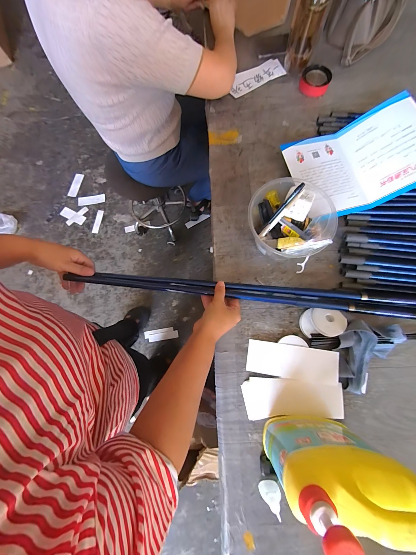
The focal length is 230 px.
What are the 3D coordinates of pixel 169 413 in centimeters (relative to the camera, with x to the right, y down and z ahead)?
(-5.4, 19.3, 32.8)

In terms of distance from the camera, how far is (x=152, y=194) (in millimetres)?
967

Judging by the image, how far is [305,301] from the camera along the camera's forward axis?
45.8 centimetres

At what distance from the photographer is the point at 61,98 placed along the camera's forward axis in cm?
167.6

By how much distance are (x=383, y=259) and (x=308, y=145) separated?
1.027 ft

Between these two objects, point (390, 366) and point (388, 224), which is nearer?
point (390, 366)

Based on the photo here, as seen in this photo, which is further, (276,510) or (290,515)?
(290,515)

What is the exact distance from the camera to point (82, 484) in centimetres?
17.6

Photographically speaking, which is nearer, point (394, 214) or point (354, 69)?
point (394, 214)

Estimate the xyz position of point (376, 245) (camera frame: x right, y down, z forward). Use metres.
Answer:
(0.359, -0.069, 0.491)

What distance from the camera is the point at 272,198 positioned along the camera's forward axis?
480mm

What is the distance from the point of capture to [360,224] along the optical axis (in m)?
0.520

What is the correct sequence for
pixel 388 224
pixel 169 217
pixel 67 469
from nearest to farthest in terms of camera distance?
1. pixel 67 469
2. pixel 388 224
3. pixel 169 217

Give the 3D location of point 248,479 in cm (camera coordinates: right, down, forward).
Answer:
(7.2, 35.6, 40.6)

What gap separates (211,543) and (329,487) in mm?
1291

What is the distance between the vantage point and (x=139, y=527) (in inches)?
7.88

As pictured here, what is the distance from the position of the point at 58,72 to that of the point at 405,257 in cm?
92.3

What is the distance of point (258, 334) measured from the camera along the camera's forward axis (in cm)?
47.1

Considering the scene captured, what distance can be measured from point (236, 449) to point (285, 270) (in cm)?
35.9

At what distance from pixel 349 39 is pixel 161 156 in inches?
23.97

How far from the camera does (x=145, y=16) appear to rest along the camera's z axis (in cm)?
44.6

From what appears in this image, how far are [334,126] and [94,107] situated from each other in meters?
0.633

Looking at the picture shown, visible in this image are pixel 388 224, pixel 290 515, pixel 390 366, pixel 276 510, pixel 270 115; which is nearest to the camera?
pixel 276 510
